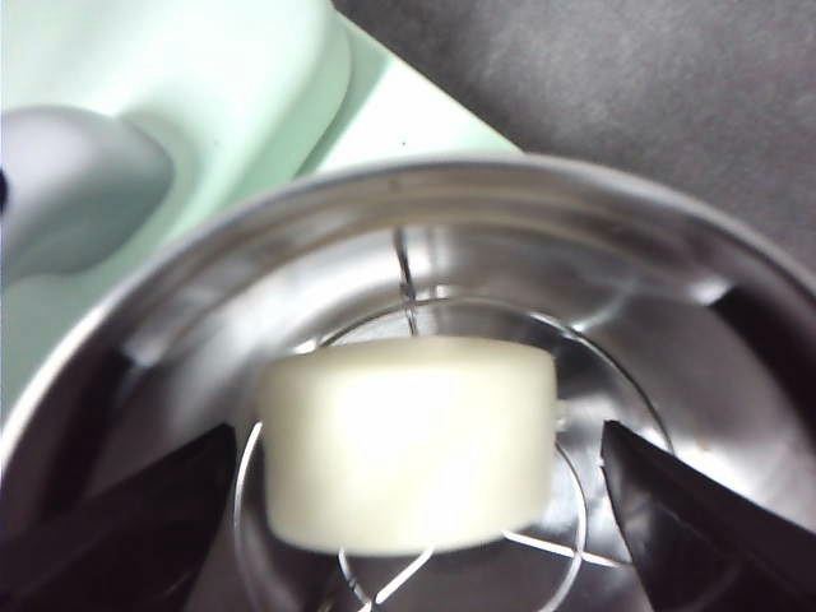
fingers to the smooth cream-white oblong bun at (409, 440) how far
2.7 centimeters

